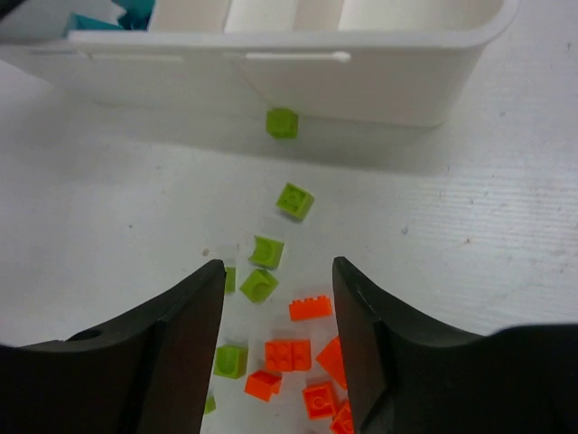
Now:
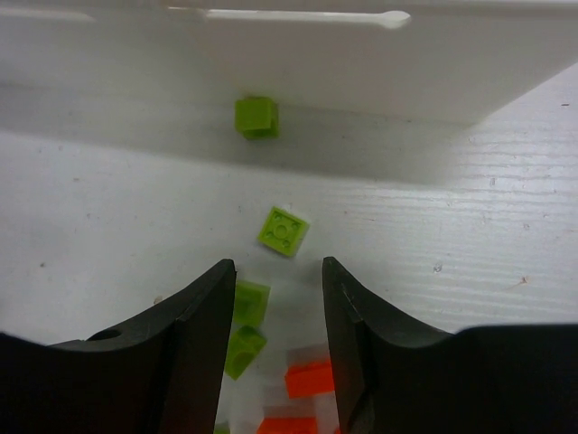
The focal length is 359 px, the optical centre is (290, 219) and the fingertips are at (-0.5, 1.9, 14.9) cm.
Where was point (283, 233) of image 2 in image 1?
[293, 201]
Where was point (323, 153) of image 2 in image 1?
[328, 149]
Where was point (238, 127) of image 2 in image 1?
[268, 130]
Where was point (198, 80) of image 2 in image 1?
[241, 97]
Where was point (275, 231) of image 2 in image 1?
[288, 200]
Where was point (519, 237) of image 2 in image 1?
[465, 209]
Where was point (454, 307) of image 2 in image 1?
[415, 261]
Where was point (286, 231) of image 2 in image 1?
[295, 200]
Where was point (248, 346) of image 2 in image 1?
[266, 281]
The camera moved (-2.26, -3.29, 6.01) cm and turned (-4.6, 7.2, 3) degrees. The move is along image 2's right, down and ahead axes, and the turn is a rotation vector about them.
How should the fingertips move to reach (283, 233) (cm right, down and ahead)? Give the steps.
In image 1: (293, 201)
Lens distortion: small
Corrected for the turn = (293, 201) rotated by (4.6, -7.2, -3) degrees = (246, 173)
Shift in y = 173 - 233 = -60 px
Pixels from centre = 173 - 219 = -46 px
Depth = (focal length · move down - pixels from centre · move ahead) / shift = (359 · (-3.29) - (-46) · 6.01) / (-60) = (-1181.11 - (-276.46)) / (-60) = -904.65 / (-60) = 15.1 cm
Right of the camera = (x - centre x) · depth / focal length = (283 - 290) · 15.1 / 359 = -0.3 cm
Down from the camera = (y - centre y) · depth / focal length = (233 - 219) · 15.1 / 359 = 0.6 cm
From the fingertips = (right, down, depth) - fingertips = (-0.3, 0.6, 15.1) - (-0.5, 1.9, 14.9) = (0.2, -1.3, 0.2) cm
Between the fingers? maybe
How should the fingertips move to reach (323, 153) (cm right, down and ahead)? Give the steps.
In image 1: (328, 149)
Lens distortion: small
Corrected for the turn = (328, 149) rotated by (4.6, -7.2, -3) degrees = (279, 118)
Shift in x = 279 - 323 = -44 px
Pixels from centre = 279 - 290 = -11 px
Depth = (focal length · move right - pixels from centre · move ahead) / shift = (359 · (-2.26) - (-11) · 6.01) / (-44) = (-811.34 - (-66.11)) / (-44) = -745.23 / (-44) = 16.9 cm
Right of the camera = (x - centre x) · depth / focal length = (323 - 290) · 16.9 / 359 = 1.6 cm
Down from the camera = (y - centre y) · depth / focal length = (153 - 219) · 16.9 / 359 = -3.1 cm
From the fingertips = (right, down, depth) - fingertips = (1.6, -3.1, 16.9) - (-0.5, 1.9, 14.9) = (2.1, -5.0, 2.0) cm
Between the fingers? no
